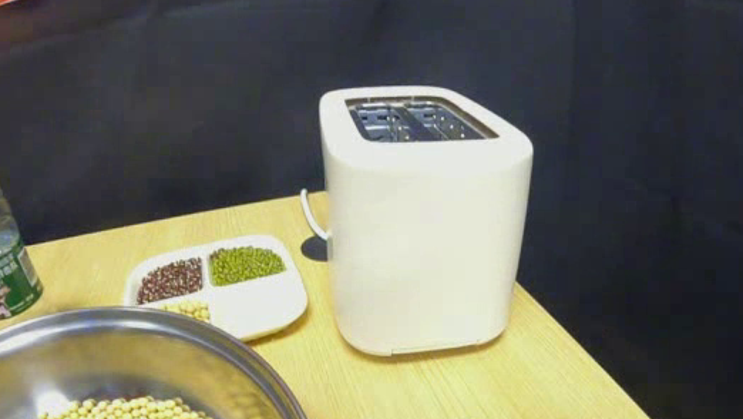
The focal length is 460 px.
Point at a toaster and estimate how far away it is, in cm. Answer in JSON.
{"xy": [426, 158], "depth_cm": 21.7}
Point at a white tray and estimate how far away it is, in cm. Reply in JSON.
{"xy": [255, 304], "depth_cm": 33.8}
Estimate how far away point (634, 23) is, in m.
0.440
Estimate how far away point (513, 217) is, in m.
0.234
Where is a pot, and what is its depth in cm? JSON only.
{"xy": [123, 351], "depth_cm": 24.4}
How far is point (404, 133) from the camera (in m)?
0.251
